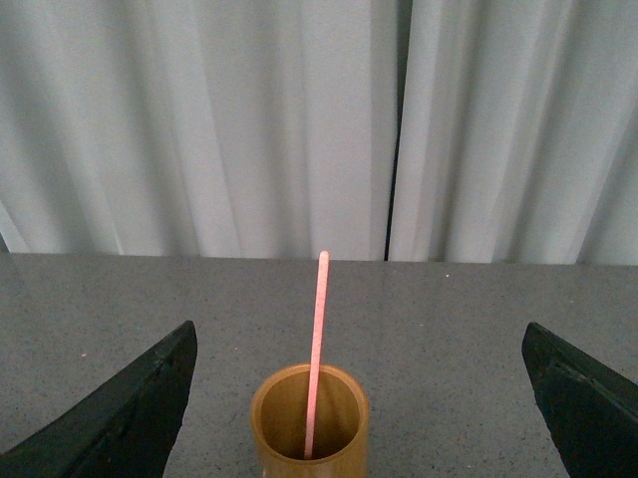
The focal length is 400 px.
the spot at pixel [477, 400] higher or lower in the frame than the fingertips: lower
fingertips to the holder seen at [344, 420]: 22.4 cm
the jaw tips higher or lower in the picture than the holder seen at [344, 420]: higher
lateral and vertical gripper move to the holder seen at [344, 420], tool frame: 1.0 cm to the right, 19.3 cm down
